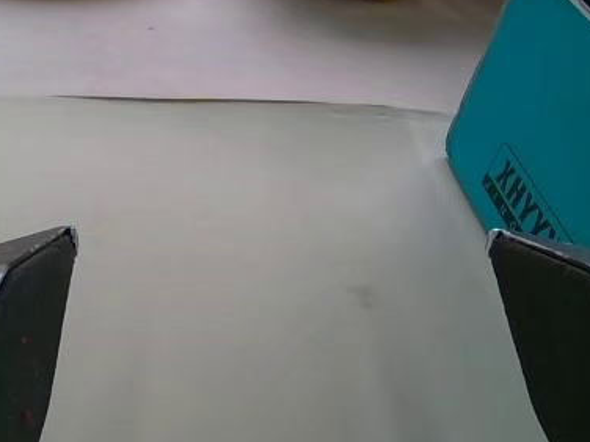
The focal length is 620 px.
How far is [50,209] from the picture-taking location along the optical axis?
8.55 inches

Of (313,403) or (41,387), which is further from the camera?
(313,403)

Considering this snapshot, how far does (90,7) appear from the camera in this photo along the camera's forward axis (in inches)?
13.37

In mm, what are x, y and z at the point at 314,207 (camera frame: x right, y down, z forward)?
(7, -5, 246)

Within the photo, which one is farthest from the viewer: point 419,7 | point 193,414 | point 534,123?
point 419,7

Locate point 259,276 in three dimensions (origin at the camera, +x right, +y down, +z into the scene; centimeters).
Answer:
(-1.3, 1.9, 21.3)

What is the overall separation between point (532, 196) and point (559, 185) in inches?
0.56

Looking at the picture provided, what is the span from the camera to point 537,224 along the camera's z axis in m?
0.22

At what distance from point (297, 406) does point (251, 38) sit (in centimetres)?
22.7

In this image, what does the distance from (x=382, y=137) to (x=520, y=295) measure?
20.0 centimetres

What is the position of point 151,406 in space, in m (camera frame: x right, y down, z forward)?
(-0.040, 0.052, 0.168)

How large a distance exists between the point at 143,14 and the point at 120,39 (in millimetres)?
34

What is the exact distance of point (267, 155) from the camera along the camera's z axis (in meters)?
0.27

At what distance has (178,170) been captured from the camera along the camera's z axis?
0.810 feet

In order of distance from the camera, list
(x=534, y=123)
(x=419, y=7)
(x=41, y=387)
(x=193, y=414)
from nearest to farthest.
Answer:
(x=41, y=387) → (x=193, y=414) → (x=534, y=123) → (x=419, y=7)

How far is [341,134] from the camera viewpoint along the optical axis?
28.8 centimetres

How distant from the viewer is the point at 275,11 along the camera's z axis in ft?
1.22

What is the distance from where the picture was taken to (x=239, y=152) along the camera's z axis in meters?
0.26

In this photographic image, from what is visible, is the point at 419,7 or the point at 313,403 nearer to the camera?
the point at 313,403

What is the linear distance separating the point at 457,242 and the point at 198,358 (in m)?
0.12

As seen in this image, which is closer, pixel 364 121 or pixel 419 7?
pixel 364 121

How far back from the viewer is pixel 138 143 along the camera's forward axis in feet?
0.84

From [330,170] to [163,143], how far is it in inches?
2.83
